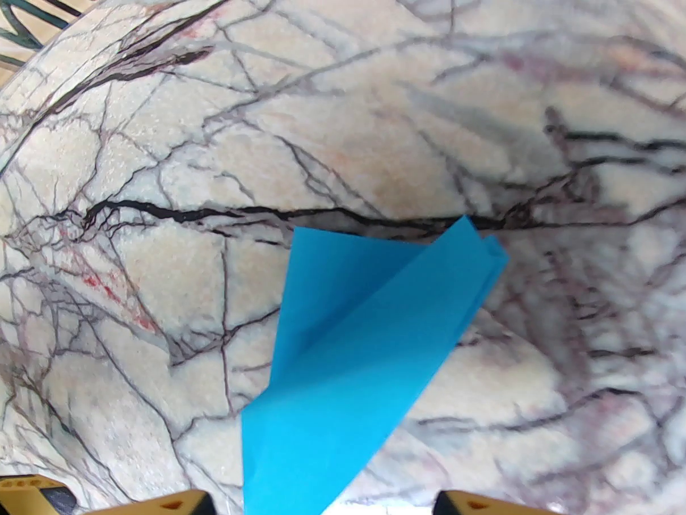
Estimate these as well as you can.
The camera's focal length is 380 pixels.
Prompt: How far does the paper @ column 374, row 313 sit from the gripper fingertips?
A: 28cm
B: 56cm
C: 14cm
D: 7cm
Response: D

